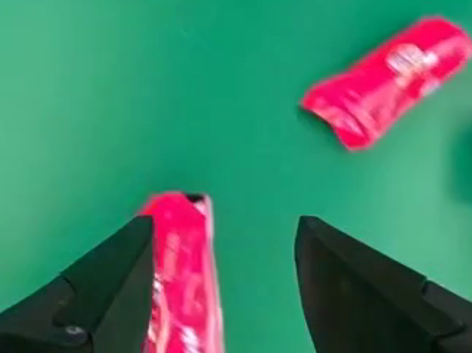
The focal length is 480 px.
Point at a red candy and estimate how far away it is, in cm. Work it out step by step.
Position in the image: (366, 97)
Edges: (370, 53), (413, 104)
Size in pixels = sqrt((413 - 370)^2 + (104 - 53)^2) = 67 px
Real size ≈ 3.0 cm
Depth = focal length * real size / size in pixels = 480 * 3.0 / 67 = 21.5 cm
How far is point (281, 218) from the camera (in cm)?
20.3
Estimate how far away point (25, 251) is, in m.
0.18
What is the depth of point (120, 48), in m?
0.20
